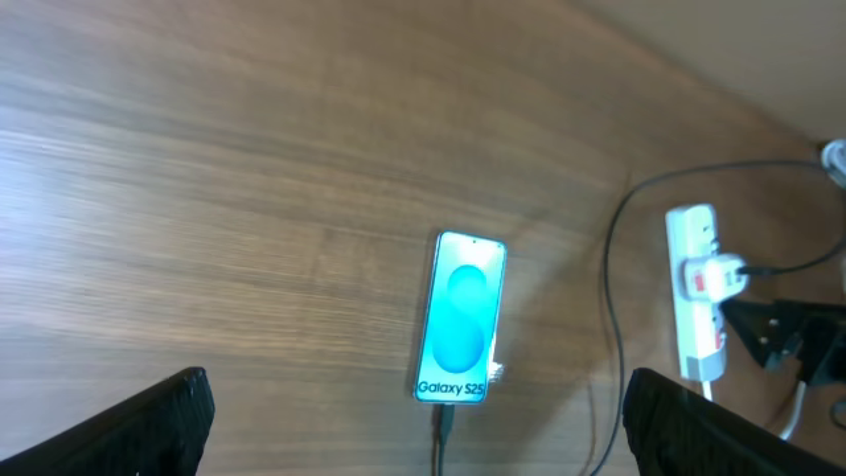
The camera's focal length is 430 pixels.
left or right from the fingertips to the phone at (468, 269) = Right
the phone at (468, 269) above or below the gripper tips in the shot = Above
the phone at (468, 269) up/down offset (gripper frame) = Down: 5 inches
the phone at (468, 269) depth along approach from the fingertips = 10 inches
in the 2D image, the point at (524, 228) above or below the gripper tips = Above
